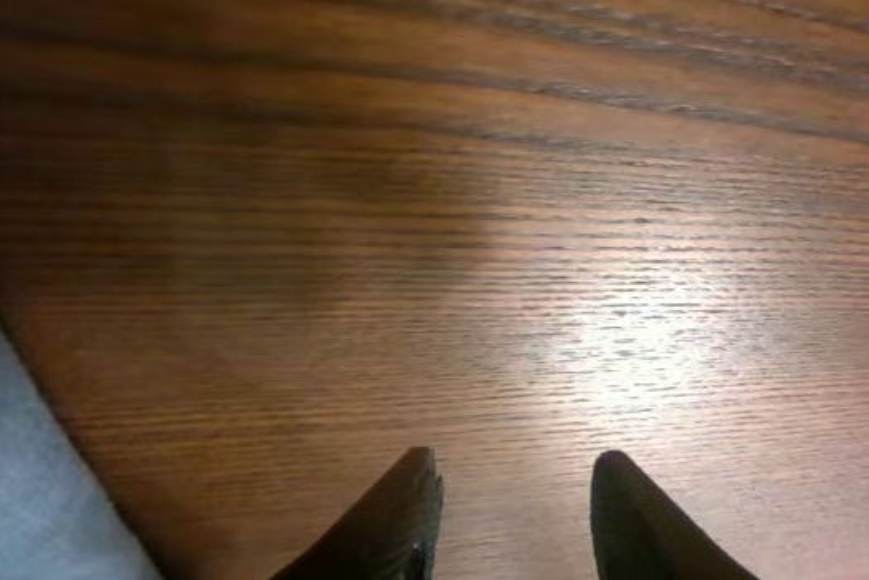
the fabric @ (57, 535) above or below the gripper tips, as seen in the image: below
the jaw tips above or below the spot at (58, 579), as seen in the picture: above
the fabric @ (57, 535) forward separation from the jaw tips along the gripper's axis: 9 millimetres
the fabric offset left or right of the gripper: left 98 millimetres
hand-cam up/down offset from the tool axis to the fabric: down 27 millimetres
